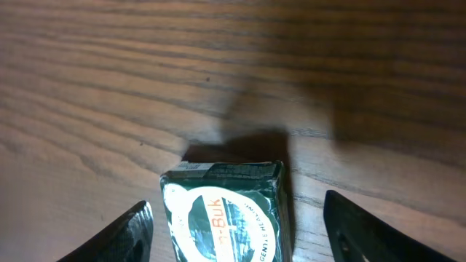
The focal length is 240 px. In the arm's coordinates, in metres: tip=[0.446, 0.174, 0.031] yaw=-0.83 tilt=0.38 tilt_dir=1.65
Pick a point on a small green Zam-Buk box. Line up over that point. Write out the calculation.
Small green Zam-Buk box: at (226, 197)
Spot straight below the gripper: (239, 201)
Gap right in the image ≈ -0.007 m
Gap up in the image ≈ 0.001 m
Image right, in the arm's axes = (cos(yaw), sin(yaw)) = (cos(-0.83), sin(-0.83)) = (0.675, -0.738)
Image up, in the arm's axes = (-sin(yaw), cos(yaw)) = (0.738, 0.675)
Move = gap right × image right + gap up × image up = -0.007 × (0.675, -0.738) + 0.001 × (0.738, 0.675) = (-0.004, 0.006) m
New position = tip + move = (0.446, 0.174) + (-0.004, 0.006) = (0.442, 0.180) m
Length of the move = √((-0.004)² + 0.006²) = 0.007 m
Lined up before the move (within 0.02 m)? 0.007 < 0.02, so yes
